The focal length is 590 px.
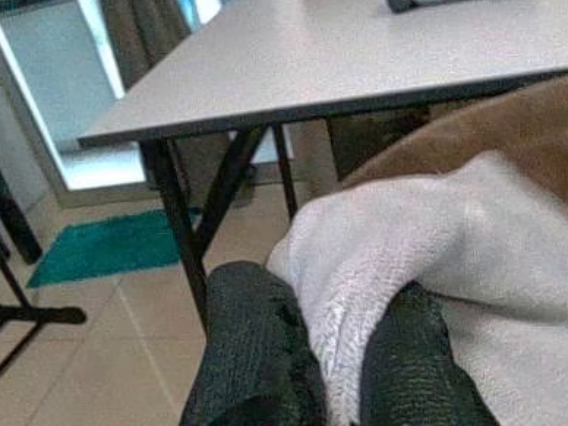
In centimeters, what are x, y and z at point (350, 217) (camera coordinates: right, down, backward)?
(1.0, 0.1, -8.8)

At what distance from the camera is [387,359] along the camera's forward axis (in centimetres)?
6.4

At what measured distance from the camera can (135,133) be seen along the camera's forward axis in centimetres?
80.1

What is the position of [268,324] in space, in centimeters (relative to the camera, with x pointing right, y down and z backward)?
(-0.2, 1.3, -6.8)

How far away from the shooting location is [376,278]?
2.89 inches

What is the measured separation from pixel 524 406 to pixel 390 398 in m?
0.043

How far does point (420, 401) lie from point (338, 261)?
0.079ft

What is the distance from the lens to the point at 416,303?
0.071 m

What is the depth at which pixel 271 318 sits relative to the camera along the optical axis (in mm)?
69

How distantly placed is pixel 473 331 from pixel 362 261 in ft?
0.107

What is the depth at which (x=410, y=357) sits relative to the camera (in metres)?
0.063

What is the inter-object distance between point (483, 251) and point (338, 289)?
30mm

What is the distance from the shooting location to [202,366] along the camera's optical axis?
0.216 ft

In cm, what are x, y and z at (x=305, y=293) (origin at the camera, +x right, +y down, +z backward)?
(0.3, 1.1, -7.8)

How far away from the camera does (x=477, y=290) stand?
0.307 feet

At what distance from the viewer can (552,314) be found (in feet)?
0.334
